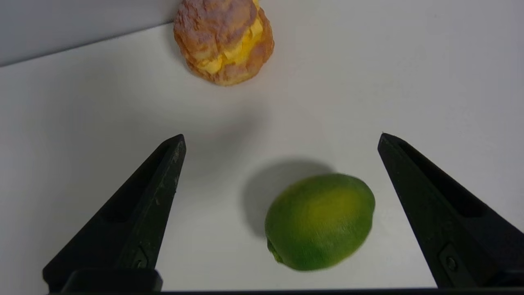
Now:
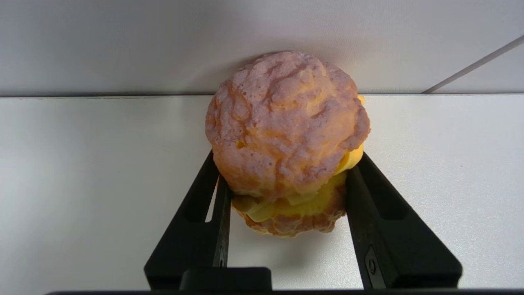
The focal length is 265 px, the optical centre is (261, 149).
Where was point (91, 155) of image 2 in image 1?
[115, 75]
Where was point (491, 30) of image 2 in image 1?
out of view
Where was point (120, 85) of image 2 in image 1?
[121, 26]
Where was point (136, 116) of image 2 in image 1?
[135, 46]
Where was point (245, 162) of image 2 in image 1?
[197, 33]
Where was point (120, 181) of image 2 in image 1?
[137, 85]
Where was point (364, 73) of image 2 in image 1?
out of view
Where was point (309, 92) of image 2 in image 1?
out of view
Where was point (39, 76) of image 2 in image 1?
[74, 29]
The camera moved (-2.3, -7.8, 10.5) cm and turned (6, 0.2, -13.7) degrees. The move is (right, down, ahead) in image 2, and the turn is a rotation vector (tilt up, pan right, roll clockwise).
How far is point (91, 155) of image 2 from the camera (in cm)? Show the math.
Match in image 1: (115, 75)
Lens distortion: small
Corrected for the turn = (115, 75) rotated by (-6, -0.2, 13.7) degrees = (136, 72)
Shift in y = 72 - 155 = -83 px
Pixels from centre = 72 - 149 = -77 px
Depth = (focal length · move down - pixels from centre · move ahead) / shift = (265 · (-7.8) - (-77) · 10.5) / (-83) = (-2067 - (-808.5)) / (-83) = -1258.5 / (-83) = 15.2 cm
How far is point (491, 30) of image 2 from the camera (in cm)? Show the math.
Match in image 1: out of view, so can't triangulate
Estimated depth ≈ 9.8 cm
